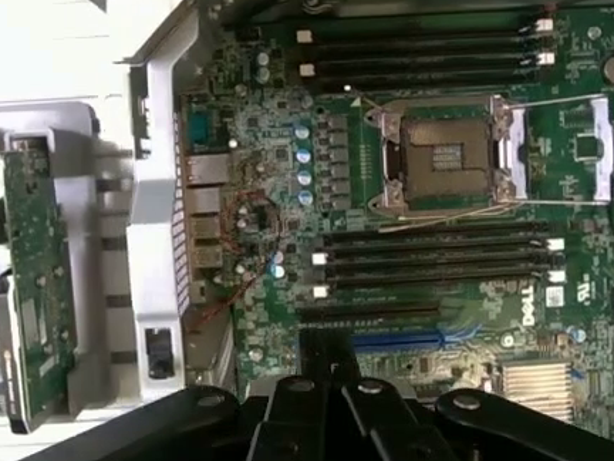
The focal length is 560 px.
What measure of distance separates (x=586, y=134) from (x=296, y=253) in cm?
20.5

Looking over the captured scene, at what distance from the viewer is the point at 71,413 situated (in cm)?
34.5

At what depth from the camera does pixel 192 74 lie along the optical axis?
27.3cm

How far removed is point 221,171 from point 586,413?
0.291 m

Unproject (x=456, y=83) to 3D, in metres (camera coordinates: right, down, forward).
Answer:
(0.096, -0.095, 0.357)

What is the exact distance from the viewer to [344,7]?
1.106 ft

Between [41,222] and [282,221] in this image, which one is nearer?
[41,222]

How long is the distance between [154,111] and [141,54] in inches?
0.88

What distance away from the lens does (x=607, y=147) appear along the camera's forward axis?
31.1cm

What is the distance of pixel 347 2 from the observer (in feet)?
1.076

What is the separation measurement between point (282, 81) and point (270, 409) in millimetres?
278

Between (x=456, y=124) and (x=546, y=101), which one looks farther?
(x=456, y=124)

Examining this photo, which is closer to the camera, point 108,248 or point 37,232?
point 37,232

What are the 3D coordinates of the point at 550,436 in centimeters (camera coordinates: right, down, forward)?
(4.1, 3.4, 9.7)

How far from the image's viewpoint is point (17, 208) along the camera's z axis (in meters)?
0.294

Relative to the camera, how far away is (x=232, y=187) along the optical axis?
356 mm

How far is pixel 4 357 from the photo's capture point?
29.7 centimetres

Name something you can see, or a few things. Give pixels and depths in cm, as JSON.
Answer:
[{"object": "motherboard", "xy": [437, 157], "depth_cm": 36.3}]
